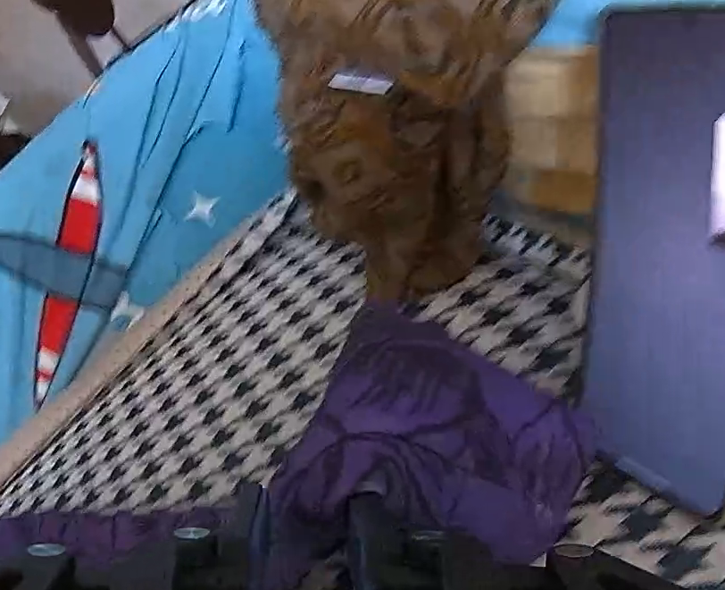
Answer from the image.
Tell which is farther away: the spot at [529, 273] or the spot at [63, 67].
the spot at [63, 67]

How far does the camera sit from the spot at [95, 13]? In cm, please. Round it.
approximately 224 centimetres

Looking from the camera, how much further away is the spot at [108, 172] than the spot at [297, 38]? In cm, please. Round it.
approximately 19 centimetres

camera to the spot at [230, 23] distance pls
In cm, please. Round it.
approximately 49 centimetres

Depth to the spot at [240, 271], please. In cm, please. Round it.
approximately 51 centimetres

